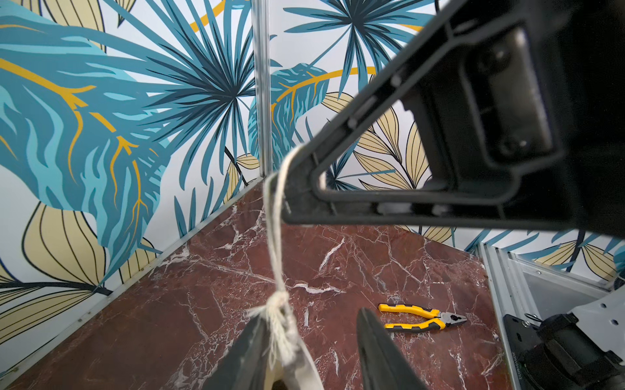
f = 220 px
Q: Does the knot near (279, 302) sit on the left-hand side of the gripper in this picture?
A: Yes.
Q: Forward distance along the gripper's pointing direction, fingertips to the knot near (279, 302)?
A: 0.5 centimetres.
